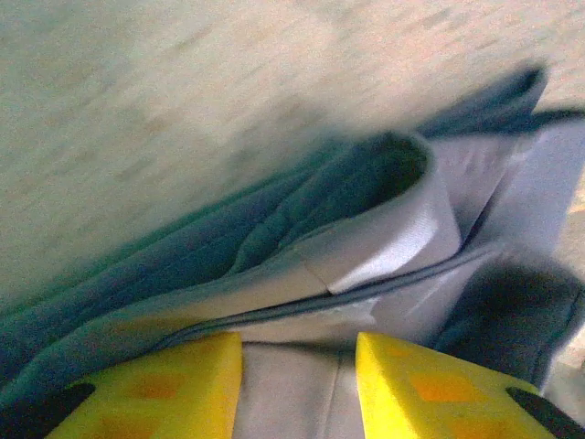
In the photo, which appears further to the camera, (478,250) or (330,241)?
(478,250)

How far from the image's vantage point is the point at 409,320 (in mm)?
114

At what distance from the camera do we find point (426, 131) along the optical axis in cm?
10.8

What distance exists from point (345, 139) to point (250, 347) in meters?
0.059

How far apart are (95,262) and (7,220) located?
17 millimetres

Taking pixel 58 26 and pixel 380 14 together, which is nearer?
pixel 58 26

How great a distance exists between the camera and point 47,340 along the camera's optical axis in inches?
2.82

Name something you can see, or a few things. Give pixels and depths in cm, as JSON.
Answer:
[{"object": "skirt", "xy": [385, 229], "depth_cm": 8.4}]

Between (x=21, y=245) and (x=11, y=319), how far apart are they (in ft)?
0.052

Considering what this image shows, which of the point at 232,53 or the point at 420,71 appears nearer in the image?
the point at 232,53

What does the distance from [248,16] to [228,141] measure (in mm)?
24

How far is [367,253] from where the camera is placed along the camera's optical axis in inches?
3.34

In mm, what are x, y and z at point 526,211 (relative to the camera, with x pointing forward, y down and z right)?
(141, -3, 94)

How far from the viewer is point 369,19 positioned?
0.081 m

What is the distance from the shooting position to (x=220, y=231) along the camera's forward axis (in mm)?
84

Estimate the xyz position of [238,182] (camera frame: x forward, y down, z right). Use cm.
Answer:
(8.1, -0.8, -1.2)

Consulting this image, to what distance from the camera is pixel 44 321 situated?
0.071m

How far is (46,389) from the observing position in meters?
0.067
